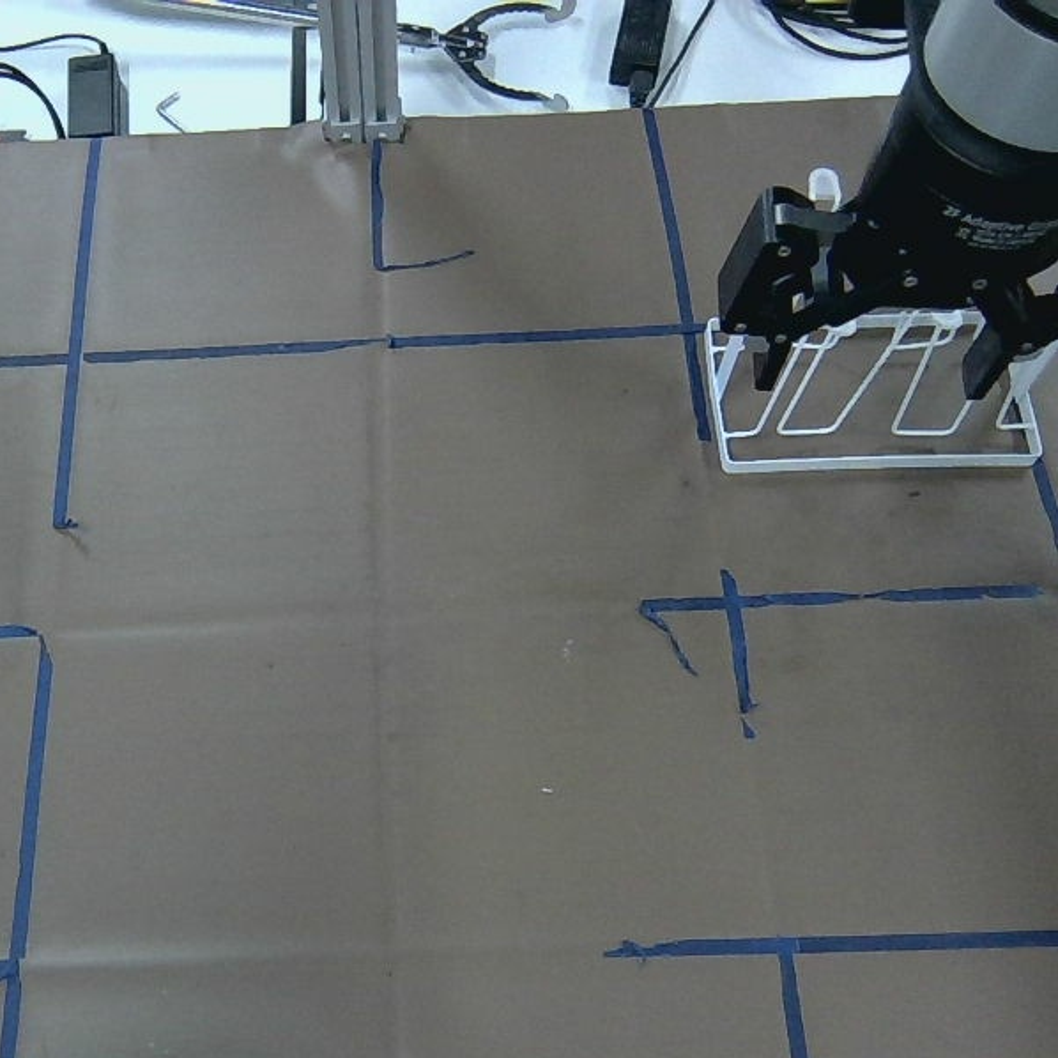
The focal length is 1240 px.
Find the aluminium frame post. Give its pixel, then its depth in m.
(360, 99), 1.029 m
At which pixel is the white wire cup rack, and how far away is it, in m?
(876, 393), 0.937 m
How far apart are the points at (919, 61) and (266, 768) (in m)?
0.573
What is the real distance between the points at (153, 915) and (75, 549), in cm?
28.4
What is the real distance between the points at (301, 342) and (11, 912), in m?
0.487
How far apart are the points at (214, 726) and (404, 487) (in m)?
0.230
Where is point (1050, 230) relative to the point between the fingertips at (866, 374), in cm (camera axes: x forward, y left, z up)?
-14.0, -0.5, 1.9
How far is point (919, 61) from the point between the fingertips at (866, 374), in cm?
17.6
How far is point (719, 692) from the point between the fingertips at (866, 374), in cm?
32.8
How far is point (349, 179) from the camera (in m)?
1.049
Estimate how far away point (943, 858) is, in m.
0.795
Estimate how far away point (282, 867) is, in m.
0.811
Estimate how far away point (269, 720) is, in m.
0.859
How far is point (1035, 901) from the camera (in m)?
0.779
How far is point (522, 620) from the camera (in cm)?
87.4
